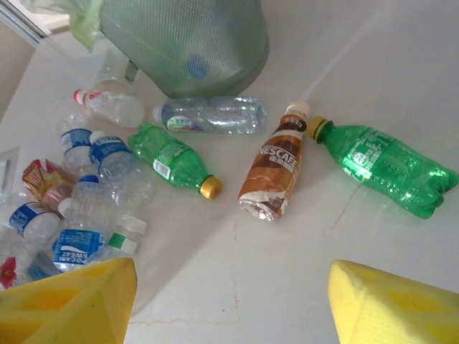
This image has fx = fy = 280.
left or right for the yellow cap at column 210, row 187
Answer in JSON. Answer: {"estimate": "left"}
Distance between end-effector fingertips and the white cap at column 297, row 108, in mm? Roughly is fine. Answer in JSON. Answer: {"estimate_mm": 317}
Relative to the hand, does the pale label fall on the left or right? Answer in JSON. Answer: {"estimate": "left"}
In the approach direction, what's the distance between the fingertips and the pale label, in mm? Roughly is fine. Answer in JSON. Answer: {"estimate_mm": 344}
